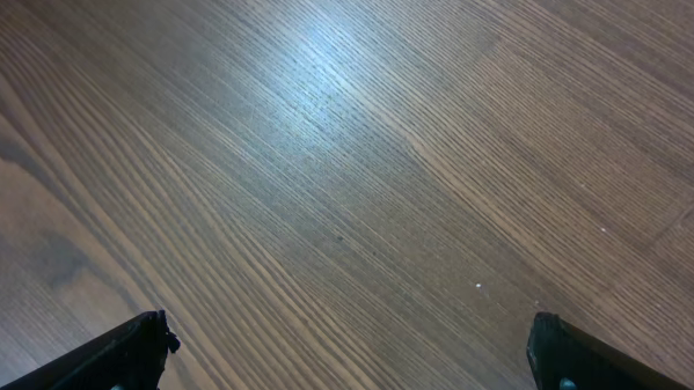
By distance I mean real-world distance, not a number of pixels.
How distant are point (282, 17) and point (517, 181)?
20.9cm

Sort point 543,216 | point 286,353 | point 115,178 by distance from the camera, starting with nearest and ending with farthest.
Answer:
point 543,216 → point 286,353 → point 115,178

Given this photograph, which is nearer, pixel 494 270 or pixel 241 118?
pixel 494 270

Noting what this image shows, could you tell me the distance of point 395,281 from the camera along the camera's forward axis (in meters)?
0.26

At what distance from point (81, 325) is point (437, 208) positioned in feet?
0.98

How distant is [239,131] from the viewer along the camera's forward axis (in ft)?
0.94

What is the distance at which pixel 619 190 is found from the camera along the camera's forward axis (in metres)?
0.24

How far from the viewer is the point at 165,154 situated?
0.971 feet

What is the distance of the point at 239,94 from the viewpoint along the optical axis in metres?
0.29

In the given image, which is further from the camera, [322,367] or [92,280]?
[92,280]

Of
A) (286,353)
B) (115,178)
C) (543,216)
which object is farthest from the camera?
(115,178)

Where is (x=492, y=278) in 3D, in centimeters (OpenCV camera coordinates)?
(9.9, 5.7, 25.3)

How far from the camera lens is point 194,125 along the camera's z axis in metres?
0.29

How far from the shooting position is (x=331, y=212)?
0.894ft

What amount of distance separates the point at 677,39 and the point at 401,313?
25.6 centimetres

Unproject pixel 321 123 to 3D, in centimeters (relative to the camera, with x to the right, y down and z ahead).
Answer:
(-1.9, -5.3, 27.7)

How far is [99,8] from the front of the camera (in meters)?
0.31

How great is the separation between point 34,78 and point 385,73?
29.7 cm

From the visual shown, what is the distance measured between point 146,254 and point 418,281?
21.1 cm

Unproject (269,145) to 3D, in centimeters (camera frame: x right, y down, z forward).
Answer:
(-5.8, -3.7, 28.2)

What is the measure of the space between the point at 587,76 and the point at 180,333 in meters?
0.35

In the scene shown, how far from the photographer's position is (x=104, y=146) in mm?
305

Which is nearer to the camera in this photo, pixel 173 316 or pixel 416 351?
pixel 416 351
